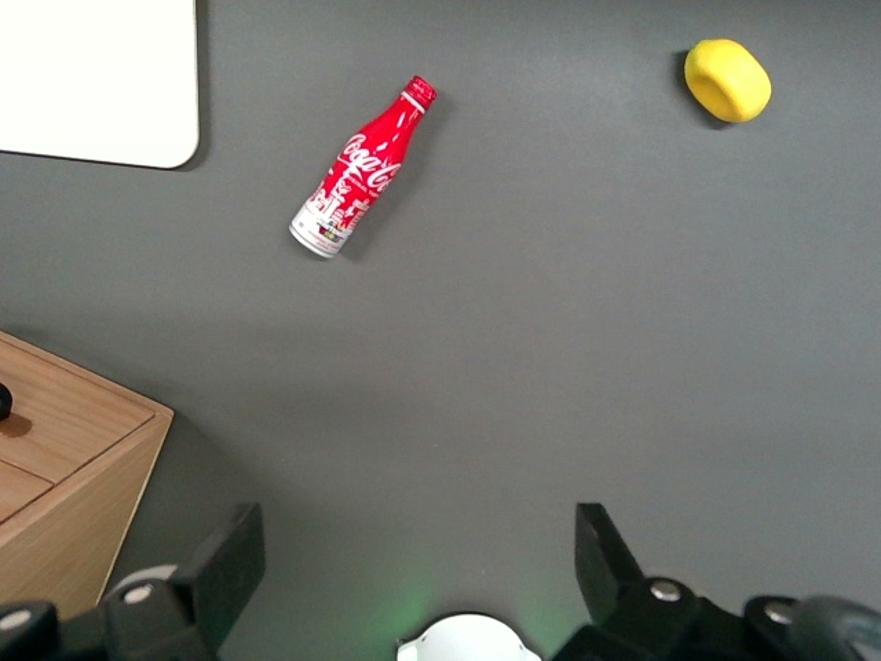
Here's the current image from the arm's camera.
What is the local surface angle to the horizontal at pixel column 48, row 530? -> 90°
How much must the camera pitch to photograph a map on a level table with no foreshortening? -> 16°
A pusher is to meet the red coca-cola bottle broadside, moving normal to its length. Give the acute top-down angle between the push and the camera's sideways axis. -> 34°
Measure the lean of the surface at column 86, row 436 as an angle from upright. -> 0°
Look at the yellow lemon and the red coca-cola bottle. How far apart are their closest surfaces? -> 22.5 cm
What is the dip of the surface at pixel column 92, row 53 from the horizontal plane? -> 1°
